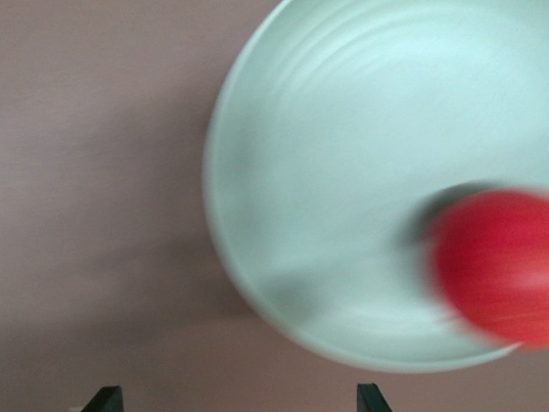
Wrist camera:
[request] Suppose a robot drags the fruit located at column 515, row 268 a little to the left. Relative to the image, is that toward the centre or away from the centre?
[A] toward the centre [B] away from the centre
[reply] [A] toward the centre
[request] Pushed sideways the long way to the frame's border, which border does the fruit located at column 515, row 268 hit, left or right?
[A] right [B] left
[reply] [B] left
